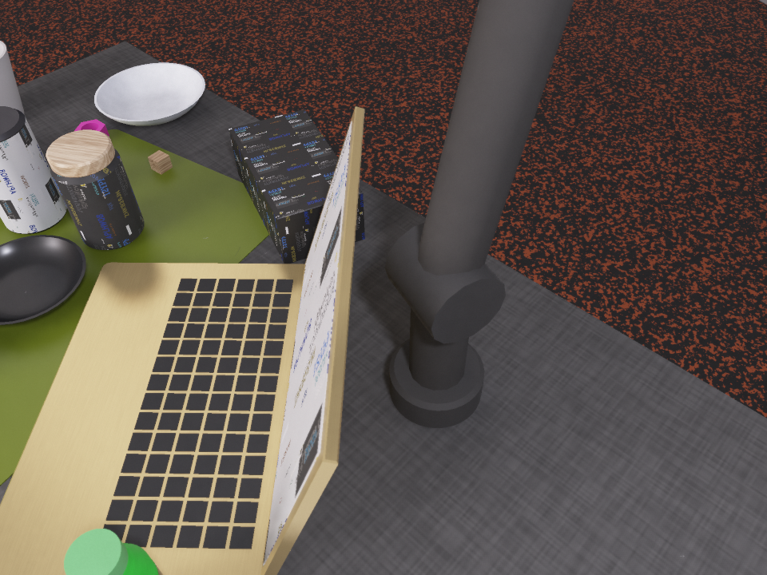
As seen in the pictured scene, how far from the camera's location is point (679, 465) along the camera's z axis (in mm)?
529

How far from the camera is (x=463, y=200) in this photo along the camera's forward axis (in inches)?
15.82

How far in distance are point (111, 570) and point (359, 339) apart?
308 millimetres

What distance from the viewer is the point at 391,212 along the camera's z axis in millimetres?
737

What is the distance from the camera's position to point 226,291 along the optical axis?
0.642m

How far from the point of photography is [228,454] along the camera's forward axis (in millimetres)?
526

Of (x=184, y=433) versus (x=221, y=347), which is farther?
(x=221, y=347)

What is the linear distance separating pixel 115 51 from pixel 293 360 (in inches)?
26.56

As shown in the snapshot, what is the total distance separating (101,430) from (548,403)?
373 mm

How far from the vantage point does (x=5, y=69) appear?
815 mm

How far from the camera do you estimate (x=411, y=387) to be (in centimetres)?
54.0

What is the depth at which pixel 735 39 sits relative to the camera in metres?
2.707

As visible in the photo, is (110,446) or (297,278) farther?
(297,278)

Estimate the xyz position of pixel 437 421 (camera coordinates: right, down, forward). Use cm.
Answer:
(4.4, 10.9, 54.1)

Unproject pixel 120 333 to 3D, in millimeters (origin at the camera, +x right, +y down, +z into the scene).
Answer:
(-242, 42, 609)

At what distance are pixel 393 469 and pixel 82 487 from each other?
24.0 cm

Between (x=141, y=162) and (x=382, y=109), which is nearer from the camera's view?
(x=141, y=162)
